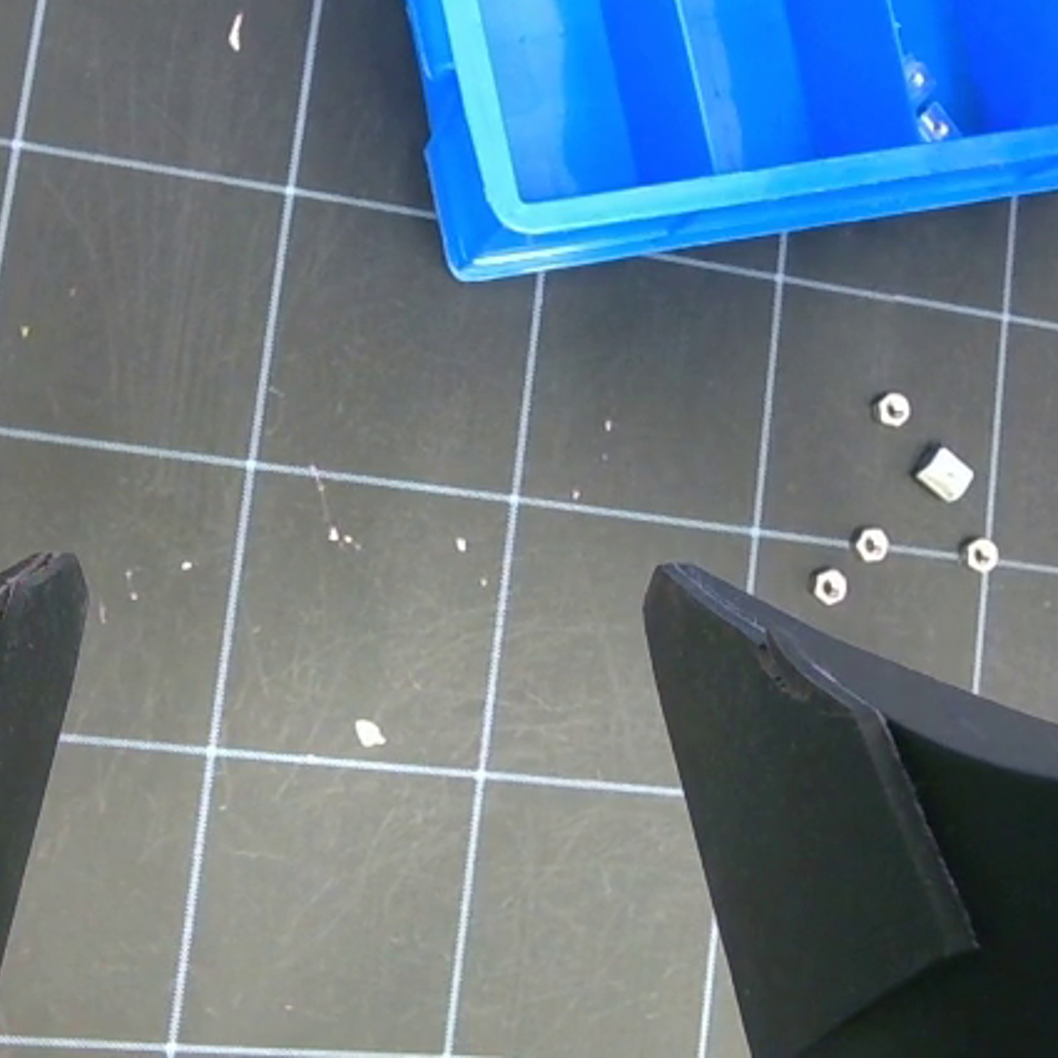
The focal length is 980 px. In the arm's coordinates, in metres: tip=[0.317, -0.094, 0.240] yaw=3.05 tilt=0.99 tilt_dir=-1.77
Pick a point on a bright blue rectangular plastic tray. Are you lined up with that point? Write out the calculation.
Bright blue rectangular plastic tray: at (673, 56)
Going straight down, the gripper lands at: (278, 574)
Offset right in the image ≈ 0.137 m
Offset up in the image ≈ 0.187 m
Image right, in the arm's axes = (cos(yaw), sin(yaw)) = (cos(3.05), sin(3.05)) = (-0.996, 0.091)
Image up, in the arm's axes = (-sin(yaw), cos(yaw)) = (-0.091, -0.996)
Move = offset right × image right + offset up × image up = 0.137 × (-0.996, 0.091) + 0.187 × (-0.091, -0.996) = (-0.153, -0.174) m
New position = tip + move = (0.317, -0.094) + (-0.153, -0.174) = (0.164, -0.268) m
Distance to move = √((-0.153)² + (-0.174)²) = 0.232 m
Lined up (within 0.02 m)? 0.232 ≥ 0.02, so no
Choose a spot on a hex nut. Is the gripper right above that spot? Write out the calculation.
Hex nut: at (889, 409)
Going straight down, the gripper lands at: (278, 574)
Offset right in the image ≈ 0.261 m
Offset up in the image ≈ 0.069 m
Image right, in the arm's axes = (cos(yaw), sin(yaw)) = (cos(3.05), sin(3.05)) = (-0.996, 0.091)
Image up, in the arm's axes = (-sin(yaw), cos(yaw)) = (-0.091, -0.996)
Move = offset right × image right + offset up × image up = 0.261 × (-0.996, 0.091) + 0.069 × (-0.091, -0.996) = (-0.266, -0.045) m
New position = tip + move = (0.317, -0.094) + (-0.266, -0.045) = (0.051, -0.139) m
Distance to move = √((-0.266)² + (-0.045)²) = 0.270 m
Lined up (within 0.02 m)? 0.270 ≥ 0.02, so no
